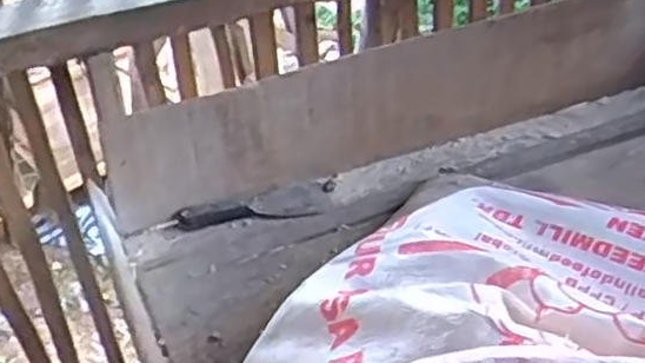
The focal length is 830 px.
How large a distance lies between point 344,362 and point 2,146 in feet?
1.852

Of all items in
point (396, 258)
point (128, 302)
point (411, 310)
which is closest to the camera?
point (411, 310)

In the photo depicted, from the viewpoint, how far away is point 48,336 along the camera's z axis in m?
1.162

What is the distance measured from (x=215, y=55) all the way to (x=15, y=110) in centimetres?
24.4

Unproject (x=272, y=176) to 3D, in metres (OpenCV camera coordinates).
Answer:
(-0.063, -0.007, 1.042)

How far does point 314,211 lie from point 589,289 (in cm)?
37.4

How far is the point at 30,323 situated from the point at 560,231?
0.741m

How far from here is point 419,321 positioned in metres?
0.612

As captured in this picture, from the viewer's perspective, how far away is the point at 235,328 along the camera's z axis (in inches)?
33.97

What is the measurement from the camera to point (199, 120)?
37.89 inches

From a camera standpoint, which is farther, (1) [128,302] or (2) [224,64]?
(2) [224,64]

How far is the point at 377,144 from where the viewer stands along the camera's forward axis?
3.505 feet

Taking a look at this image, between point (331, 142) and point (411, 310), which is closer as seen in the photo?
point (411, 310)

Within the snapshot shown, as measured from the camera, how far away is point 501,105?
108.7 cm

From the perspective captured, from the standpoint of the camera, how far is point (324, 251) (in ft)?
3.147

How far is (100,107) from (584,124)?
2.018ft

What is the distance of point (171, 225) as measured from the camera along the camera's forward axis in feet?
3.304

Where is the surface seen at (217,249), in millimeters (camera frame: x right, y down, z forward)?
(-123, 79, 965)

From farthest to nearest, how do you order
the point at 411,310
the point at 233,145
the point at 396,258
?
the point at 233,145 → the point at 396,258 → the point at 411,310

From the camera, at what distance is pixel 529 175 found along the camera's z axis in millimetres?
1020

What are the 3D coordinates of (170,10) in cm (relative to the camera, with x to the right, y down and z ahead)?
(-16.4, -18.4, 88.3)

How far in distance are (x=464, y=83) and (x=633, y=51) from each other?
0.261 metres

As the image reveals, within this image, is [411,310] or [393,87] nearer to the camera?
[411,310]
